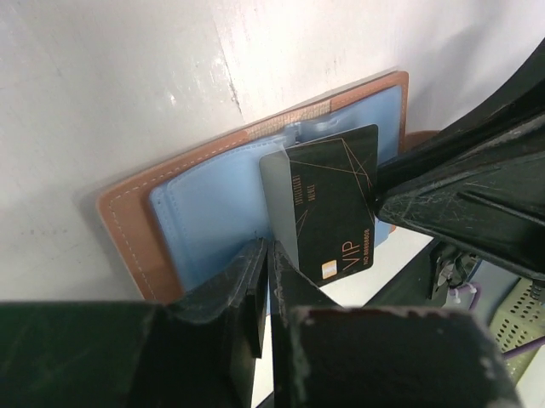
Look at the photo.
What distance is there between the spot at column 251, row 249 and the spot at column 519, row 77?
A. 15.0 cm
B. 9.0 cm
A. 15.0 cm
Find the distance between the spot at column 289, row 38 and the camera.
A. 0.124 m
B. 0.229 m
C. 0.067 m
A. 0.124 m
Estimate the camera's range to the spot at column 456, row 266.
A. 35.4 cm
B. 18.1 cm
A. 35.4 cm
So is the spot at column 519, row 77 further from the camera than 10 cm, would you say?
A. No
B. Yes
B. Yes
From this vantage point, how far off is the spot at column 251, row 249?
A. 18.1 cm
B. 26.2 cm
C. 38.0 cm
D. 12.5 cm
D. 12.5 cm
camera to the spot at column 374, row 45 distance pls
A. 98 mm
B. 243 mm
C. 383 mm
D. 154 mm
D. 154 mm
